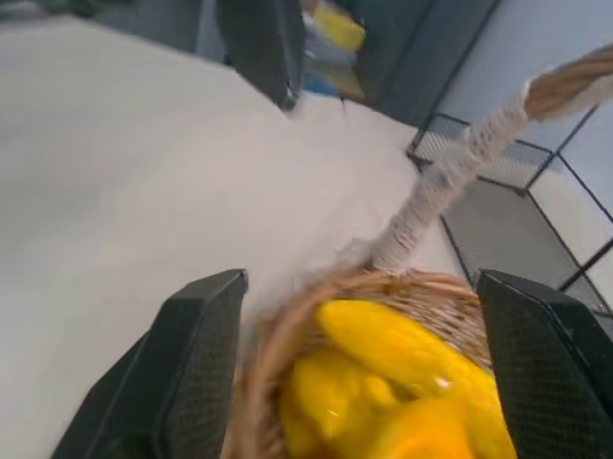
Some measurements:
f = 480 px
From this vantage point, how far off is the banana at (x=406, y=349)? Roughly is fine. Maybe 23 centimetres.
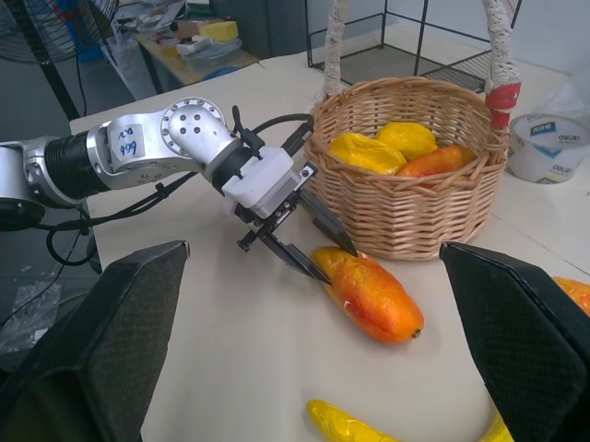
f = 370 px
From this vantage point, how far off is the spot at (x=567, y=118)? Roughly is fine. Maybe 48 centimetres.
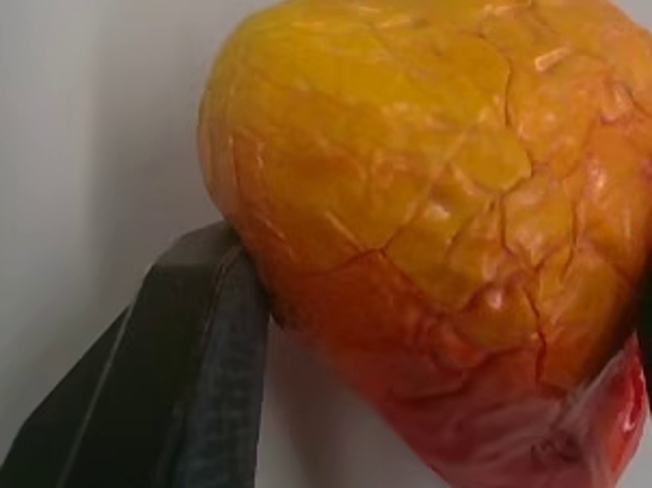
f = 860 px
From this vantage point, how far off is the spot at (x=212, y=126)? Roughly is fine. Maybe 8 centimetres.
